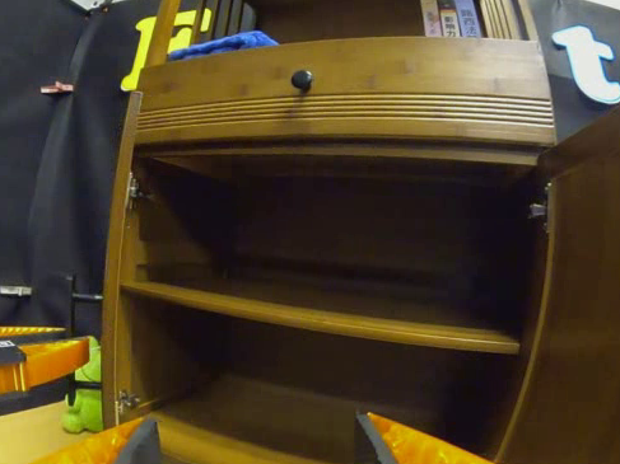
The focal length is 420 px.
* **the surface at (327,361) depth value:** 84.4 cm
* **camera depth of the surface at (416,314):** 52.9 cm
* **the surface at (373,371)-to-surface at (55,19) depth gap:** 19.9 cm
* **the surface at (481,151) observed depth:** 40.3 cm
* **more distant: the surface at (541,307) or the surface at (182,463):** the surface at (182,463)
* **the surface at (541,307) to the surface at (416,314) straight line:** 20.6 cm
